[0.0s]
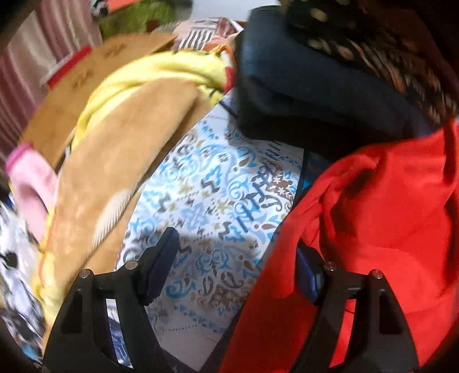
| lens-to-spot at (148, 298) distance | 5.5 centimetres |
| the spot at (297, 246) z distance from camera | 8.8 centimetres |
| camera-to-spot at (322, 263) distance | 7.2 centimetres |
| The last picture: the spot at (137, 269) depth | 6.5 centimetres |
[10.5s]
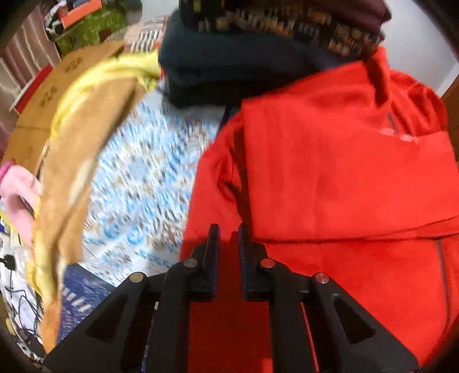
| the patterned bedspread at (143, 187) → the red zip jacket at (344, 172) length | 16.4 centimetres |
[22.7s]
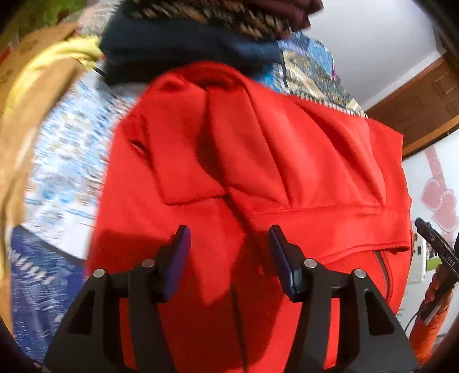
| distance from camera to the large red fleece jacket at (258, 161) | 14.5 centimetres |
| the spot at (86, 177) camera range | 15.2 centimetres |
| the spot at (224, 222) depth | 16.5 centimetres |
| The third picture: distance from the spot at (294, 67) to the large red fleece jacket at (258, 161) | 27.0 centimetres |
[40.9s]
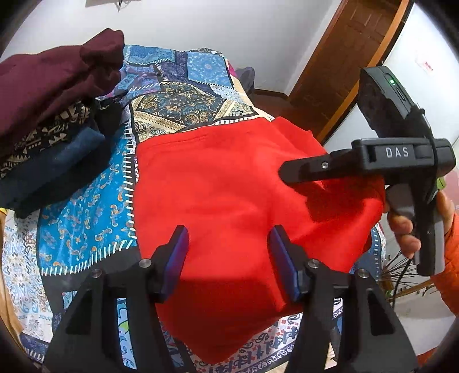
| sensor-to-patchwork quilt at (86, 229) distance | 17.9 centimetres |
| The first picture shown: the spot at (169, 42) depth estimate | 30.8 centimetres |
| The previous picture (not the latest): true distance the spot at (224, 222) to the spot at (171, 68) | 21.1 centimetres |
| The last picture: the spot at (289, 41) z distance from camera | 134.4 centimetres |
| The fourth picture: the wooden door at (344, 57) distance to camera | 119.6 centimetres |
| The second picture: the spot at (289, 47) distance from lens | 10.6 centimetres |
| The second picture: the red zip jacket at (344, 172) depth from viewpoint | 10.7 centimetres |
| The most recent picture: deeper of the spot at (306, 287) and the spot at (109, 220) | the spot at (109, 220) |
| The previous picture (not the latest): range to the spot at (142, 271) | 6.7 centimetres |
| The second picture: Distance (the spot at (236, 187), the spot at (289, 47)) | 12.7 centimetres |
